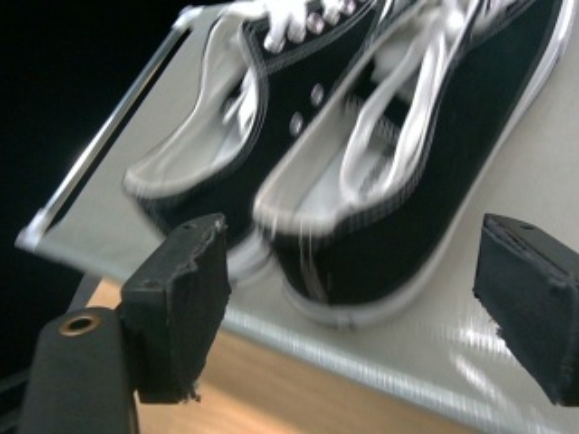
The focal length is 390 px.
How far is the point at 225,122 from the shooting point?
23.1 cm

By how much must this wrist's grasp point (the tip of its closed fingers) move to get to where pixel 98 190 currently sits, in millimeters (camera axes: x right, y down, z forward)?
(-170, -28, 216)

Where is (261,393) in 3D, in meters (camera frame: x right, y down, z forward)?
(-0.026, 0.169, 0.379)

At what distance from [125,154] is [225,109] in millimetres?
152

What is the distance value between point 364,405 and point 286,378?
0.261 feet

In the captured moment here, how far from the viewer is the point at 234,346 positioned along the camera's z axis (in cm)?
41.7

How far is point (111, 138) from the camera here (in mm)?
362

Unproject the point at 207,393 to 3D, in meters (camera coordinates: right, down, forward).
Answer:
(-0.083, 0.179, 0.405)

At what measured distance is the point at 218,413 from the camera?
389mm

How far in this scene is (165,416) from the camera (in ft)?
1.358

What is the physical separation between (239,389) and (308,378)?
74mm

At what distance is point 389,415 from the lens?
319 millimetres

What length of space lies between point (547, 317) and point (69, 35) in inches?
20.82

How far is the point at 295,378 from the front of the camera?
1.213ft

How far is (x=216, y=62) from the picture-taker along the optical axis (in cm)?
20.8

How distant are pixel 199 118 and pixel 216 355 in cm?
28.4

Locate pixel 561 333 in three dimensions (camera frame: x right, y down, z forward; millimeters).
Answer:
(50, 21, 68)

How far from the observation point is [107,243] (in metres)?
0.287

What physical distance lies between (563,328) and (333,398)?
0.312m
